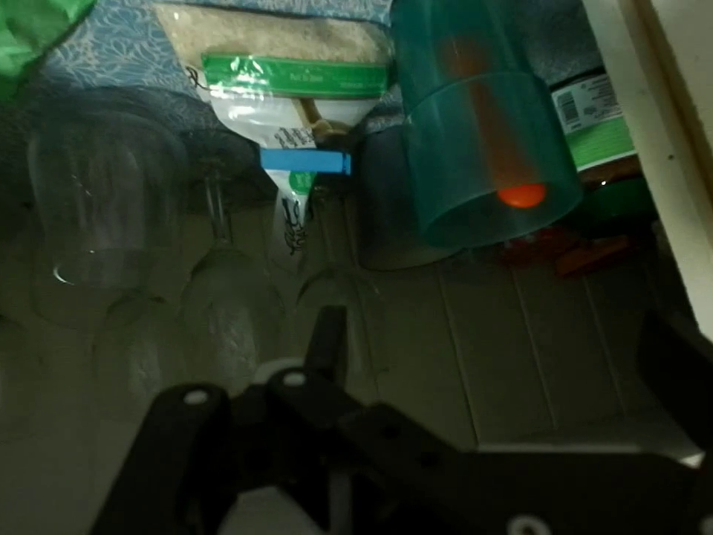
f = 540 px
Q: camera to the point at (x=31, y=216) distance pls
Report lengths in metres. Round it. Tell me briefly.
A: Approximately 0.45 meters.
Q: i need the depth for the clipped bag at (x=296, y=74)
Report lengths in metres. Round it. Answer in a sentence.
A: I'd estimate 0.31 meters.
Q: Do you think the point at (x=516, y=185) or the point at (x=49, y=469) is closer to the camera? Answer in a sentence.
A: The closer one is the point at (x=516, y=185).
